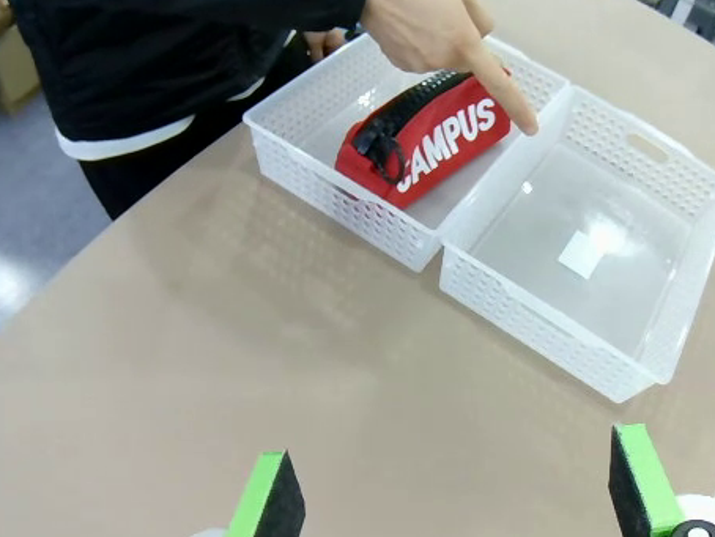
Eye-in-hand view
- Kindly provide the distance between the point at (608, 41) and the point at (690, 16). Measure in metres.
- 2.003 m or so.
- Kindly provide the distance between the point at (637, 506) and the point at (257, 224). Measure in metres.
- 0.463 m or so.
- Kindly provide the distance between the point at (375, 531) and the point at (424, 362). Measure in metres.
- 0.145 m or so.
